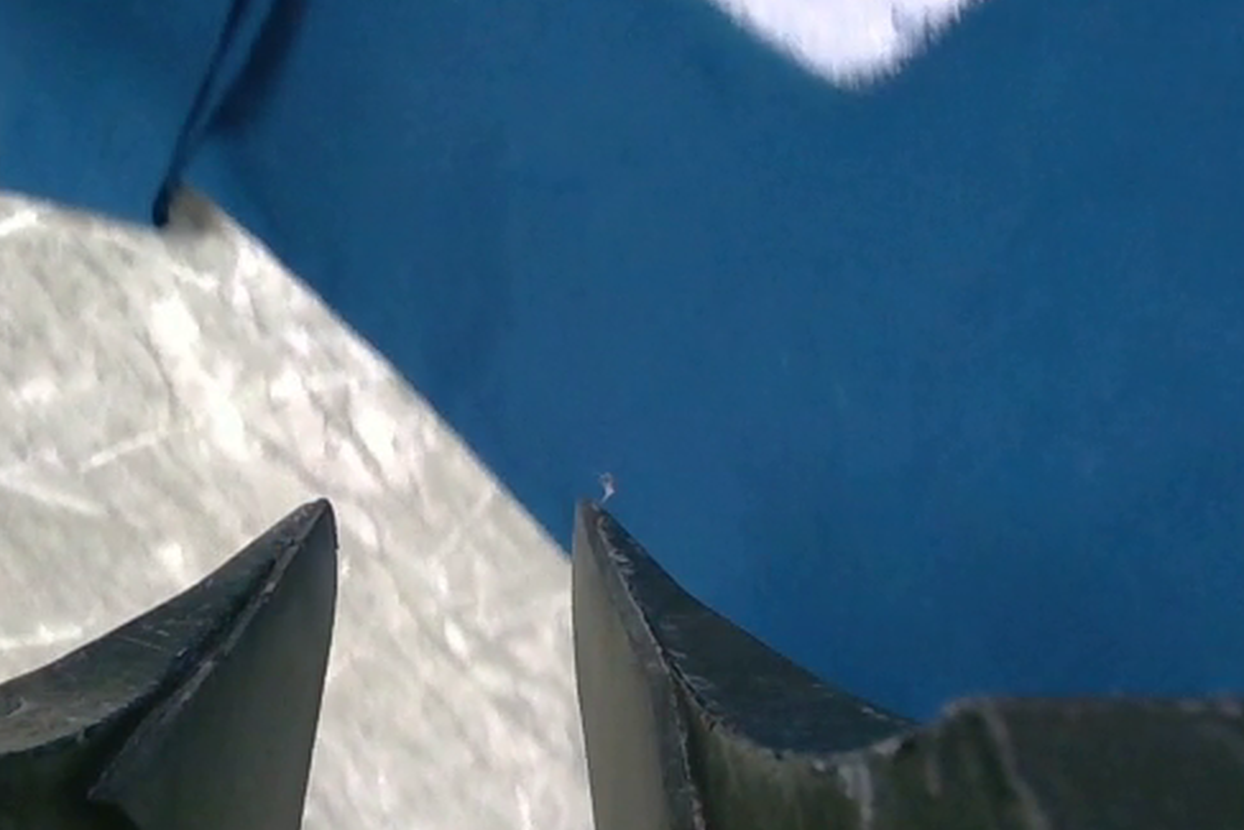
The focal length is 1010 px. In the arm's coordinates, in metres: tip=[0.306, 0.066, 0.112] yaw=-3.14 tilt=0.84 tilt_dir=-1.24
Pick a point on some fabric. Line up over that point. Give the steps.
Fabric: pixel (910, 353)
Spot straight below the gripper: (609, 447)
Gap right in the image ≈ 0.066 m
Gap up in the image ≈ 0.024 m
Image right, in the arm's axes = (cos(yaw), sin(yaw)) = (cos(-3.14), sin(-3.14)) = (-1.000, -0.002)
Image up, in the arm's axes = (-sin(yaw), cos(yaw)) = (0.002, -1.000)
Move = gap right · image right + gap up · image up = 0.066 · (-1.000, -0.002) + 0.024 · (0.002, -1.000) = (-0.066, -0.024) m
Target = tip + move = (0.306, 0.066) + (-0.066, -0.024) = (0.240, 0.042) m
Length of the move = √((-0.066)² + (-0.024)²) = 0.070 m
Lined up already (within 0.02 m)? 0.070 ≥ 0.02, so no
